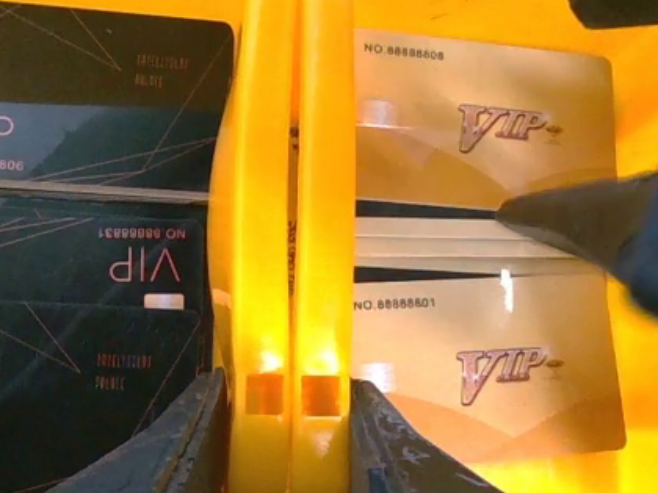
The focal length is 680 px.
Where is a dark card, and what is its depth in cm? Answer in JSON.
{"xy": [71, 97], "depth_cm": 19.1}
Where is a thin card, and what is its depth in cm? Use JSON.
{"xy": [486, 115], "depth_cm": 20.4}
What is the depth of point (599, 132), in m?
0.207
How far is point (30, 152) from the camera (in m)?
0.188
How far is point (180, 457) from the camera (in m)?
0.093
